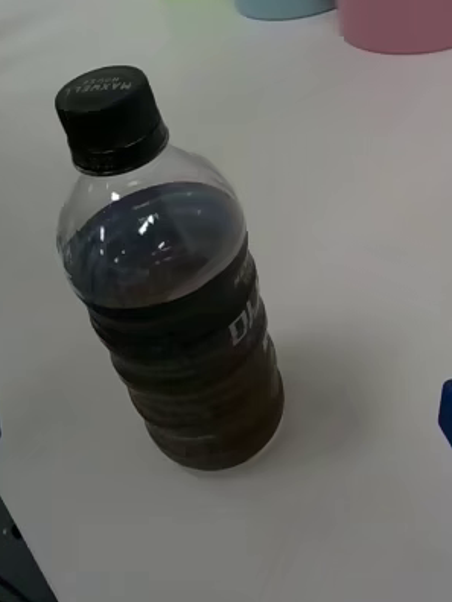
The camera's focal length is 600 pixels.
Q: whats closer to the camera pixel (200, 412) or pixel (323, 9)
A) pixel (323, 9)
B) pixel (200, 412)
A: B
Q: For this image, is the camera closer to pixel (425, 291) or not, when compared with pixel (236, 520)?
A) Yes
B) No
A: B
Q: quick q: pixel (3, 488) under 0.19m from the cam?
A) Yes
B) No
A: B
Q: distance from camera to pixel (157, 367)?
A) 0.224m
B) 0.024m
C) 0.106m
D) 0.050m
A: A
